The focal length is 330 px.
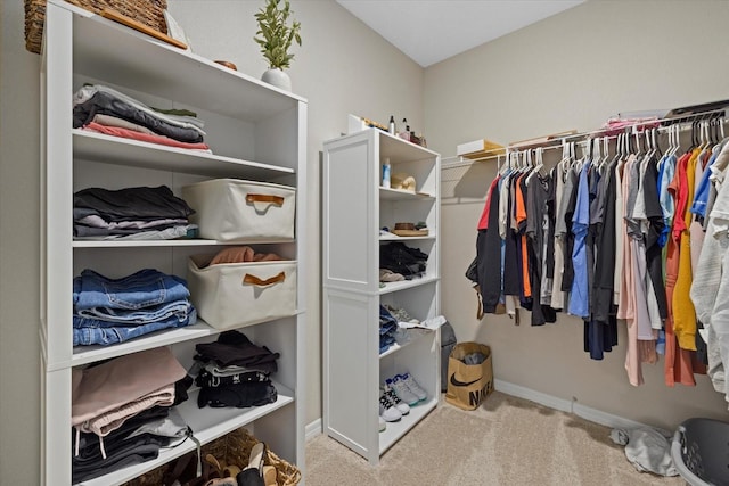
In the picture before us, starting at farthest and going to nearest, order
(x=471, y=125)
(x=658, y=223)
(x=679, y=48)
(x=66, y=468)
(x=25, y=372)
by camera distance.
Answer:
(x=471, y=125)
(x=679, y=48)
(x=658, y=223)
(x=25, y=372)
(x=66, y=468)

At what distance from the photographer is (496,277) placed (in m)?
2.02

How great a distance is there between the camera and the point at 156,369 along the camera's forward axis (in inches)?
45.9

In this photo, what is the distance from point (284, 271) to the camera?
4.44ft

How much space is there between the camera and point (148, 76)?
1188 millimetres

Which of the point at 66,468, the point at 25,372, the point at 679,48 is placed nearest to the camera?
the point at 66,468

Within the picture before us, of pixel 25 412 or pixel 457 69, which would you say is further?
pixel 457 69

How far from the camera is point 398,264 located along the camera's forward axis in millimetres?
2221

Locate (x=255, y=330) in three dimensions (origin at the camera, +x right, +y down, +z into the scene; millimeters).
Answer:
(-542, 437, 1659)

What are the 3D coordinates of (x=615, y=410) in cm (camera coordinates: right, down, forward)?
(159, 106, 211)

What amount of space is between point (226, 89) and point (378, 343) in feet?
4.60

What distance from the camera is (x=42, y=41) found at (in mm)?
989

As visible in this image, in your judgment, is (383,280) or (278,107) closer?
(278,107)

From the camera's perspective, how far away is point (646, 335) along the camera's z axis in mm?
1589

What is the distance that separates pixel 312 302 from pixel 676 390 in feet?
7.08

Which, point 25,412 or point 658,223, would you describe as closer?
point 25,412

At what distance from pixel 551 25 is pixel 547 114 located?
0.60 meters

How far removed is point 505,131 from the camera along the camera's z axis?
2506 millimetres

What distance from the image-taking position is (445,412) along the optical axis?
226cm

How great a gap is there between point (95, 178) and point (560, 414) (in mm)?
2881

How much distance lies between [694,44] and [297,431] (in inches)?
112

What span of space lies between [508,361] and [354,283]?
1501 mm

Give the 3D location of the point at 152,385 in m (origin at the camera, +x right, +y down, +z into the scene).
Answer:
(-0.69, 0.47, 1.09)
